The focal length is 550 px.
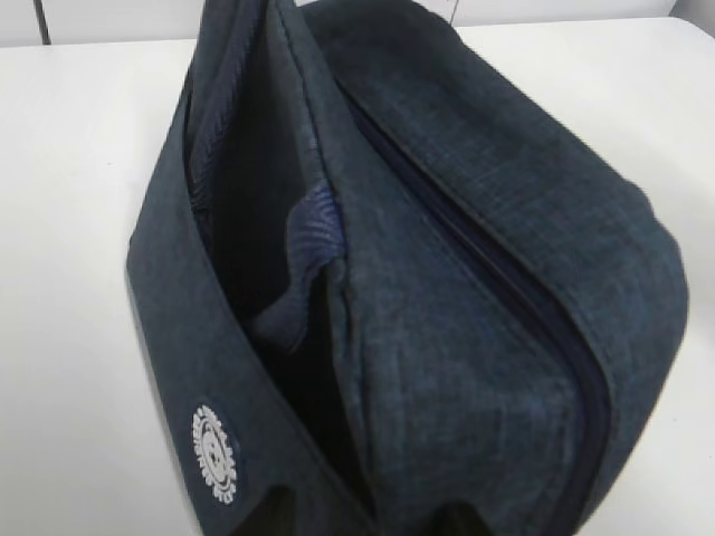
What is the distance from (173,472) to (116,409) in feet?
0.130

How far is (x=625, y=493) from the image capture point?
0.248 meters

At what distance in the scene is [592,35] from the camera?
2.122 ft

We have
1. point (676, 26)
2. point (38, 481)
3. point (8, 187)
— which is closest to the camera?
point (38, 481)

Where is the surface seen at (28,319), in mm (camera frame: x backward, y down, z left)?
(-266, 33, 157)

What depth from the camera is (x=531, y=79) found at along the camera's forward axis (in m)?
0.528

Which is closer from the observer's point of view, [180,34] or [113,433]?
[113,433]

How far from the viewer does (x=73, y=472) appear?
219 millimetres

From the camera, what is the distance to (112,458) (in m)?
0.225

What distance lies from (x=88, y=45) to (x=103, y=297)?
280 mm

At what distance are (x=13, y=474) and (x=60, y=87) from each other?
301 millimetres

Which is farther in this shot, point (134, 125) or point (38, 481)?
point (134, 125)

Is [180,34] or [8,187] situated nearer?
[8,187]

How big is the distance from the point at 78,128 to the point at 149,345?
20.6 cm

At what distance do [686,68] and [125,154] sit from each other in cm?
60.1

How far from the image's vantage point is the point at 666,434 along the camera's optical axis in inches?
10.83

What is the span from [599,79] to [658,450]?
1.329 ft

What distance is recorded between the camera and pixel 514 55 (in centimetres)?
56.5

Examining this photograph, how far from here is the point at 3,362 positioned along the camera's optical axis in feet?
0.813

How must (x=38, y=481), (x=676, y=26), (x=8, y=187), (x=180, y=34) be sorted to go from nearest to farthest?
(x=38, y=481)
(x=8, y=187)
(x=180, y=34)
(x=676, y=26)

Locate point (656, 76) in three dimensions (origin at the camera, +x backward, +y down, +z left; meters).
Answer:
(-0.593, -0.186, -0.319)

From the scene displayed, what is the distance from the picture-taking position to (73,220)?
31.9 centimetres

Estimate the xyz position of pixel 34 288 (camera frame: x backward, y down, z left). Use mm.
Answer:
(-279, 19, 163)
